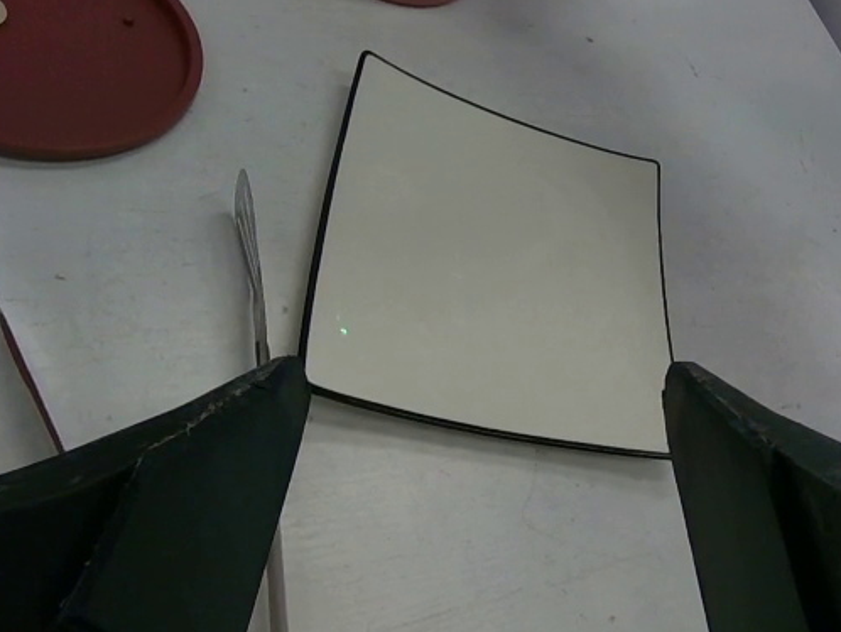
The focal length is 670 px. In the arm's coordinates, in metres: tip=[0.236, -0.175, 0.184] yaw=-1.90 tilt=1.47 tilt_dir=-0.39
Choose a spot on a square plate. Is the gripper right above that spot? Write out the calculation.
Square plate: pixel (487, 281)
Going straight down, the gripper lands at: (309, 536)
Gap right in the picture ≈ 0.072 m
Gap up in the picture ≈ 0.140 m
Picture right, in the arm's axes = (cos(yaw), sin(yaw)) = (cos(-1.90), sin(-1.90)) = (-0.323, -0.946)
Picture up, in the arm's axes = (-sin(yaw), cos(yaw)) = (0.946, -0.323)
Move = gap right × picture right + gap up × picture up = 0.072 × (-0.323, -0.946) + 0.140 × (0.946, -0.323) = (0.109, -0.113) m
New position = tip + move = (0.236, -0.175) + (0.109, -0.113) = (0.345, -0.288) m
Distance to move = √(0.109² + (-0.113)²) = 0.157 m
Lined up (within 0.02 m)? 0.157 ≥ 0.02, so no
